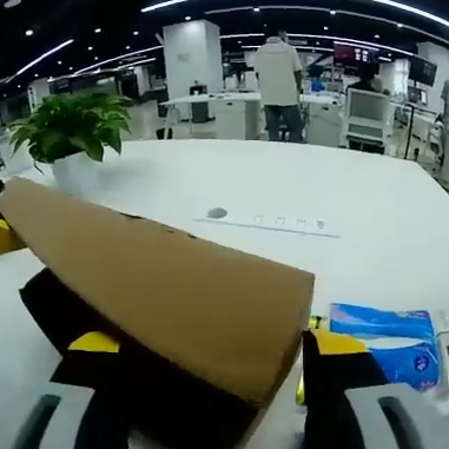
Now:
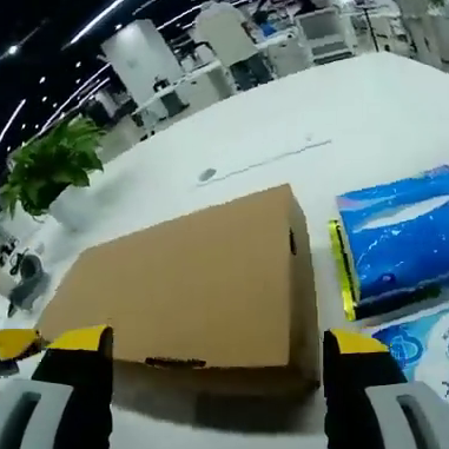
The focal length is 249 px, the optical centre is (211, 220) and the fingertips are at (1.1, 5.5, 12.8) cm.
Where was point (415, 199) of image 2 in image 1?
[390, 333]
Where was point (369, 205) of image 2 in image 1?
[355, 324]
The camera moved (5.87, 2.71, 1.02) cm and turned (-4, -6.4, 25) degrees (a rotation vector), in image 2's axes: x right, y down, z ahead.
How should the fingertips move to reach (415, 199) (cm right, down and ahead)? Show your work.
Match in image 1: (390, 333)
Lens distortion: too large to triangulate
Depth ~ 15.3 cm
Right of the camera ~ 16.7 cm
Down from the camera ~ -1.7 cm
Offset = (right, down, depth) - fingertips = (16.7, -1.7, 15.3) - (1.1, 5.5, 12.8) = (15.6, -7.2, 2.5) cm
Is that point where the fingertips would close? no
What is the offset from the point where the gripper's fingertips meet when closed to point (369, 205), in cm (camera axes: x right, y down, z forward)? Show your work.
Match in image 1: (355, 324)
Lens distortion: too large to triangulate
Depth ~ 17.7 cm
Right of the camera ~ 13.1 cm
Down from the camera ~ -1.3 cm
Offset = (right, down, depth) - fingertips = (13.1, -1.3, 17.7) - (1.1, 5.5, 12.8) = (12.0, -6.8, 4.9) cm
Is that point where the fingertips would close? no
